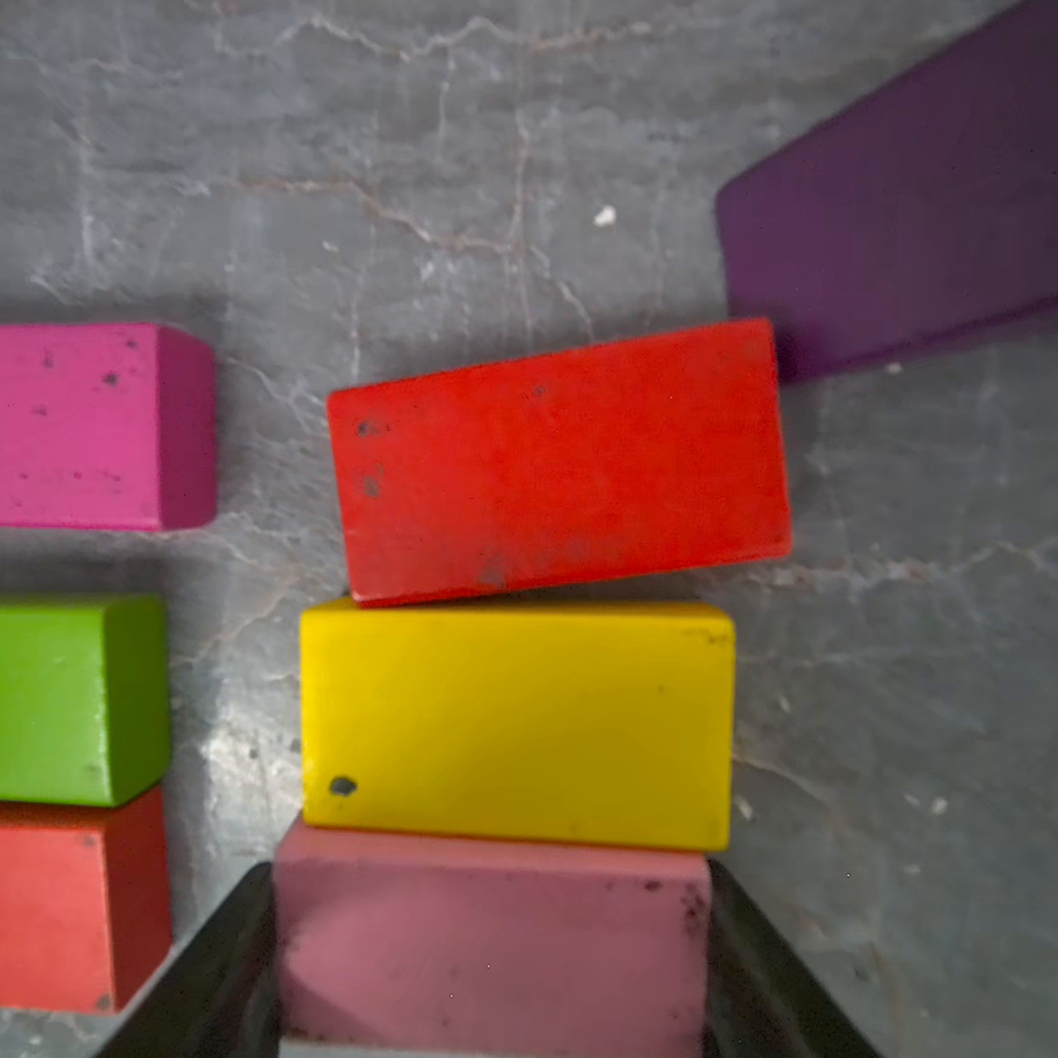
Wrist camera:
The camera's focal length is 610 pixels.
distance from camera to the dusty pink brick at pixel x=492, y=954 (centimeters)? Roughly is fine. It's 8 cm away.
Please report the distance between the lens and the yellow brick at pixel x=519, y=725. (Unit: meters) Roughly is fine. Estimated at 0.08 m.
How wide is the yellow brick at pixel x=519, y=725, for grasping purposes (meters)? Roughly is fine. About 0.03 m, judging by the image.
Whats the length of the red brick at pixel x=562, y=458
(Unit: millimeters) About 60 mm.
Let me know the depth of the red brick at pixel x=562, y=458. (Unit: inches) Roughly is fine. 3 in, roughly.
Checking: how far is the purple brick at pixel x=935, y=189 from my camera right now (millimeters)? Around 70 mm.
